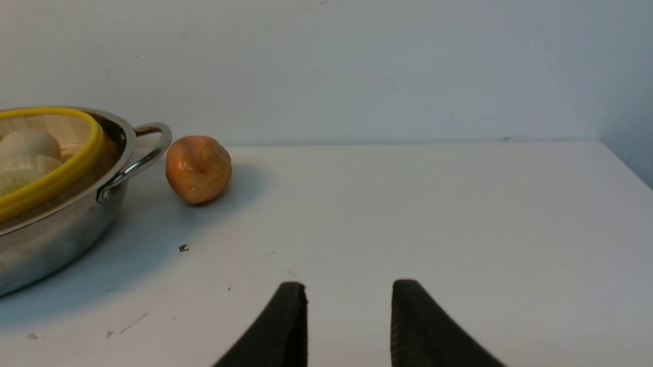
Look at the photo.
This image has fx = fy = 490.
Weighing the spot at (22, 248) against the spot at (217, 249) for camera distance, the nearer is the spot at (22, 248).
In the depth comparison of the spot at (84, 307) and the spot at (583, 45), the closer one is the spot at (84, 307).
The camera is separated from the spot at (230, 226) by 45.8 cm.
